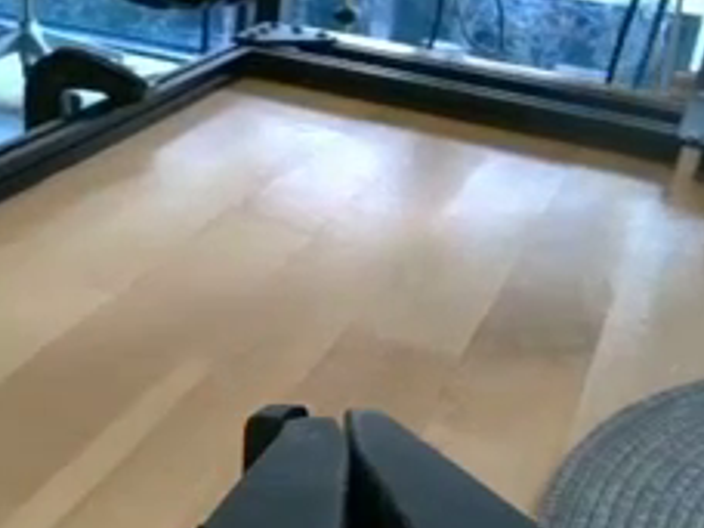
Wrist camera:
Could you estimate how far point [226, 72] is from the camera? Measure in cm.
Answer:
74.8
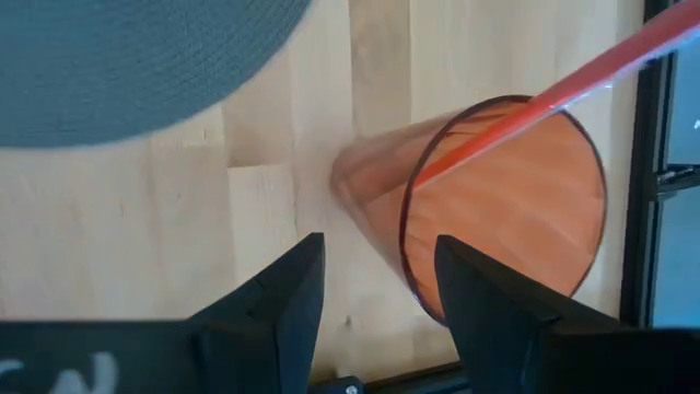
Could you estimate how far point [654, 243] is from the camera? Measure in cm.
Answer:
35.9
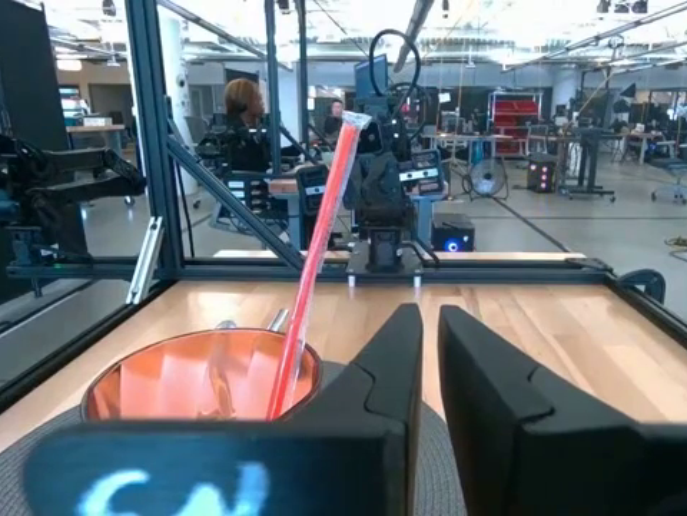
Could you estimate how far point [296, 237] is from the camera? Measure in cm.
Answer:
211.3
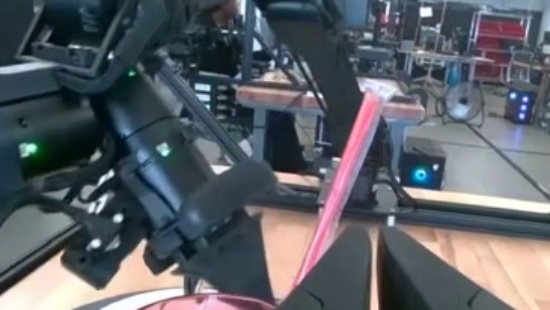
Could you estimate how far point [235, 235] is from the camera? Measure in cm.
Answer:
33.0
